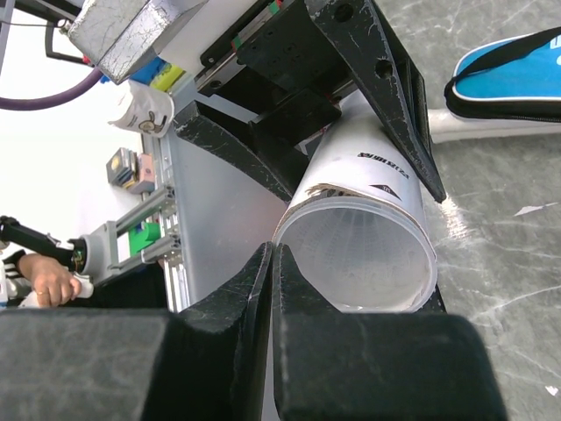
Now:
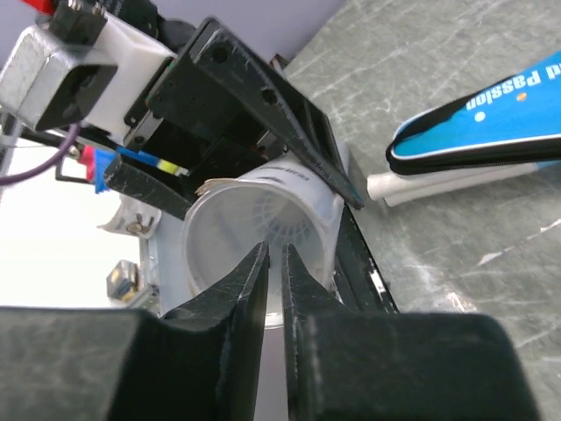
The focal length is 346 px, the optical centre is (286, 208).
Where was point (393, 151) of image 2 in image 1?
[454, 87]
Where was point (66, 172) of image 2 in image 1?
[57, 48]
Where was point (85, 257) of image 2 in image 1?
[82, 141]
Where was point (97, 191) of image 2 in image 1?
[103, 81]
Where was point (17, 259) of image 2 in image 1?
[13, 138]
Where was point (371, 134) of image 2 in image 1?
[424, 57]
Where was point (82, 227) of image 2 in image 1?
[77, 110]
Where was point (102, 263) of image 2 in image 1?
[100, 149]
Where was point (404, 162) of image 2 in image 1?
[466, 103]
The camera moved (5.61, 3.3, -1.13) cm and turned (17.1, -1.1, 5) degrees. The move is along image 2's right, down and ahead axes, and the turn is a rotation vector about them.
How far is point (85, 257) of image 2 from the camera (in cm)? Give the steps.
Match in image 1: (82, 141)
Lens distortion: small
Corrected for the turn = (82, 141) rotated by (-17.1, 1.1, -5) degrees = (91, 263)
Disparity in x = 91 − 85 = 6 px, too small to triangulate
Estimated depth ≈ 242.9 cm
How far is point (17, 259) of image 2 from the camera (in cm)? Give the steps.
Match in image 1: (13, 138)
Lens distortion: small
Corrected for the turn = (13, 138) rotated by (-17.1, 1.1, -5) degrees = (24, 266)
Disparity in x = 24 − 17 = 7 px, too small to triangulate
Estimated depth ≈ 213.7 cm
